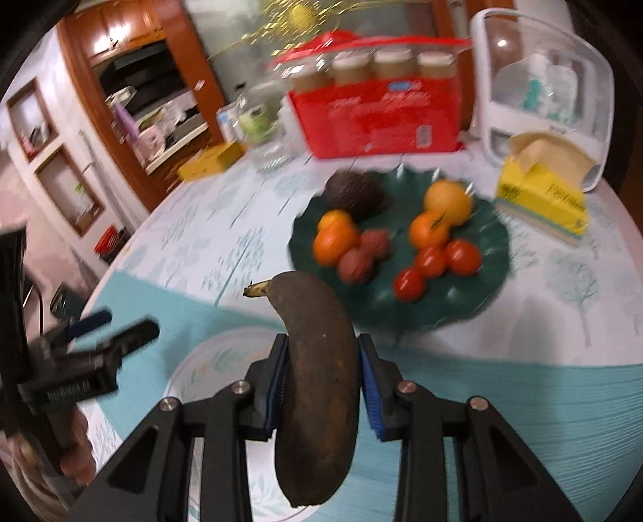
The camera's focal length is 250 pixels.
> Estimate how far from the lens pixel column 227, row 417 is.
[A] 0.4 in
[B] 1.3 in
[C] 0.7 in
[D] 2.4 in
[D]
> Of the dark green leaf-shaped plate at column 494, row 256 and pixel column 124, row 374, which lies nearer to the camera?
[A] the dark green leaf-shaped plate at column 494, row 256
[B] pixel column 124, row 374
[A]
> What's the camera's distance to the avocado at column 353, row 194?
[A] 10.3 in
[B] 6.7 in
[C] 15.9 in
[A]
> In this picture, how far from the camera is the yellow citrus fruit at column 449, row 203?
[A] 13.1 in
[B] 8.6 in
[B]
